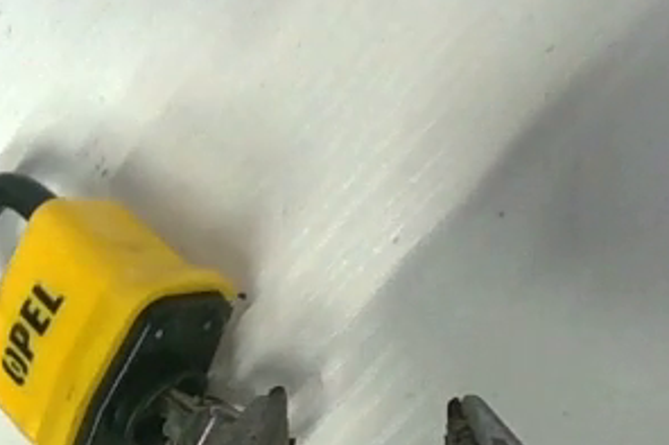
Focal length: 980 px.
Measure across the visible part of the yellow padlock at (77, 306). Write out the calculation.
True size: about 4.5 cm
Edge pixels: (5, 412), (137, 220)
Size in the image = sqrt((137 - 5)^2 + (412 - 220)^2) = 233 px
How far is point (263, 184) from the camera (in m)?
0.190
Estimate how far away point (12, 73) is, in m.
0.214
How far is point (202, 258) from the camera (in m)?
0.197
